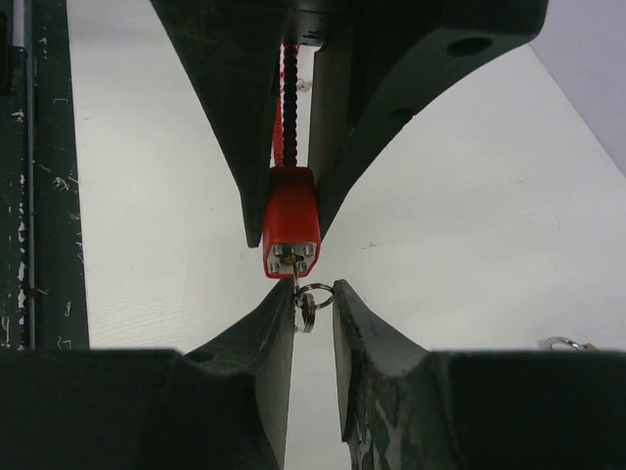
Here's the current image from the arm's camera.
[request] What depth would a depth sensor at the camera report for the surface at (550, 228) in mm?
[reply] 470 millimetres
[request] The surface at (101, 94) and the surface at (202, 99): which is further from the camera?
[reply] the surface at (101, 94)
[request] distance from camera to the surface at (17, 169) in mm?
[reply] 347 millimetres
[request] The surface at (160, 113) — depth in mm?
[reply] 415 millimetres
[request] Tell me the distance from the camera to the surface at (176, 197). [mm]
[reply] 374 millimetres
